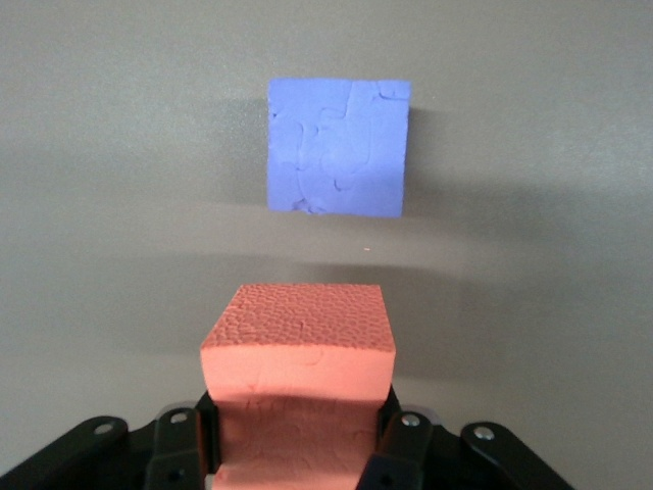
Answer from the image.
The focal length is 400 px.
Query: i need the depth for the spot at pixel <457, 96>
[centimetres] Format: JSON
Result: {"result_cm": 22.1}
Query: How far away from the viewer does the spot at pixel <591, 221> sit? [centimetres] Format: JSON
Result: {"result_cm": 23.0}
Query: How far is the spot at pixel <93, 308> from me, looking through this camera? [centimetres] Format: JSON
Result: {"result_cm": 26.4}
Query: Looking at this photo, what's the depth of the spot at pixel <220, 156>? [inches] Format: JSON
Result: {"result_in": 9.3}
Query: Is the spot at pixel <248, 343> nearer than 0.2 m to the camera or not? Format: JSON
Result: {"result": true}
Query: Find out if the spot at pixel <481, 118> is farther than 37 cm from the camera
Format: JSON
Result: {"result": false}
